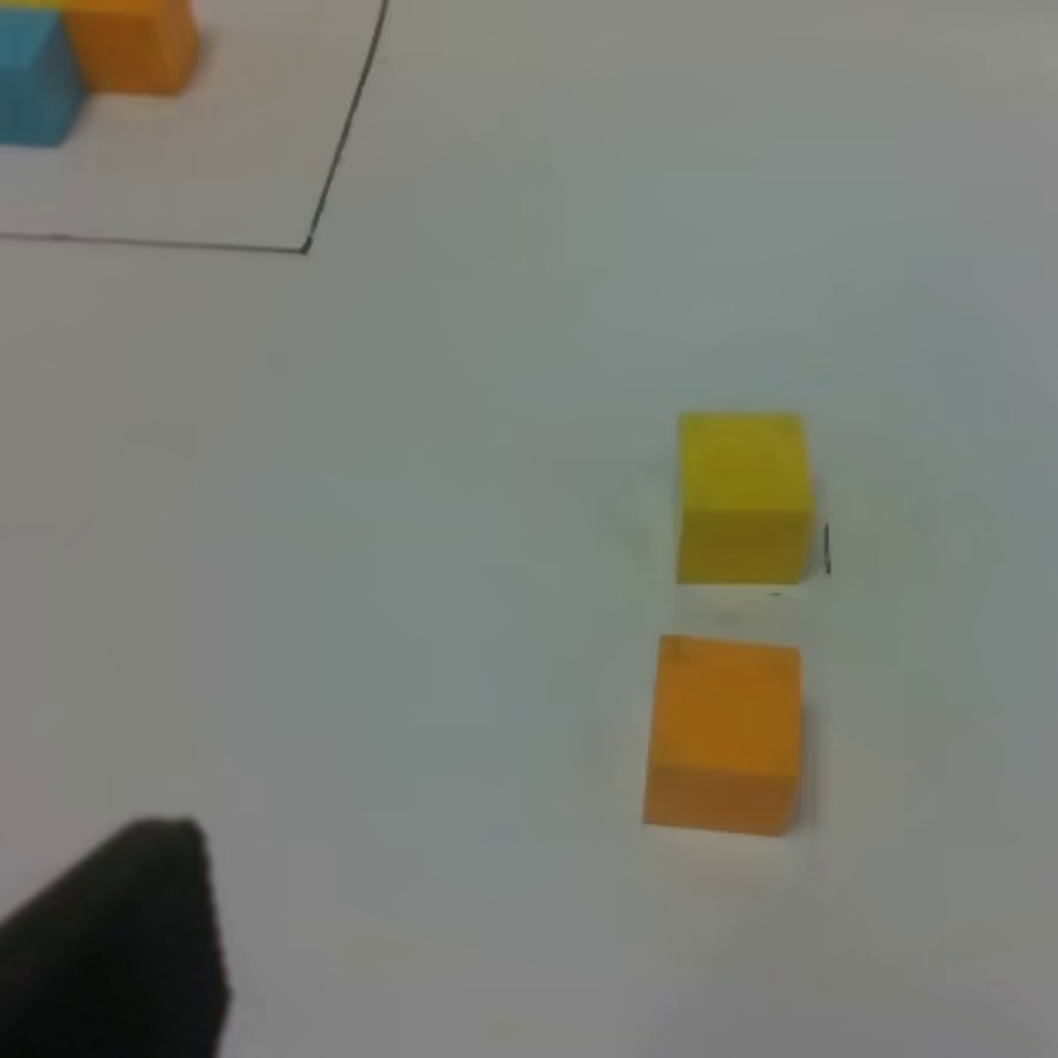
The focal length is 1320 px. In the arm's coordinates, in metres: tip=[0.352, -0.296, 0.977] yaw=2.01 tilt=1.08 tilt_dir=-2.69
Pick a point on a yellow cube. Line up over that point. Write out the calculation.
Yellow cube: pixel (743, 497)
Spot straight below the gripper: below the image
Gap right in the image ≈ 0.031 m
Gap up in the image ≈ 0.213 m
Image right, in the arm's axes = (cos(yaw), sin(yaw)) = (cos(2.01), sin(2.01)) = (-0.425, 0.905)
Image up, in the arm's axes = (-sin(yaw), cos(yaw)) = (-0.905, -0.425)
Move = gap right · image right + gap up · image up = 0.031 · (-0.425, 0.905) + 0.213 · (-0.905, -0.425) = (-0.206, -0.062) m
Target = tip + move = (0.352, -0.296) + (-0.206, -0.062) = (0.146, -0.358) m
Distance to move = √((-0.206)² + (-0.062)²) = 0.215 m
Lined up before the move (within 0.02 m)? 0.215 ≥ 0.02, so no
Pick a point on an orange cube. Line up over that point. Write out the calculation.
Orange cube: pixel (721, 735)
Spot straight below the gripper: below the image
Gap right in the image ≈ 0.020 m
Gap up in the image ≈ 0.133 m
Image right, in the arm's axes = (cos(yaw), sin(yaw)) = (cos(2.01), sin(2.01)) = (-0.425, 0.905)
Image up, in the arm's axes = (-sin(yaw), cos(yaw)) = (-0.905, -0.425)
Move = gap right · image right + gap up · image up = 0.020 · (-0.425, 0.905) + 0.133 · (-0.905, -0.425) = (-0.129, -0.038) m
Target = tip + move = (0.352, -0.296) + (-0.129, -0.038) = (0.223, -0.334) m
Distance to move = √((-0.129)² + (-0.038)²) = 0.134 m
Lined up before the move (within 0.02 m)? 0.134 ≥ 0.02, so no
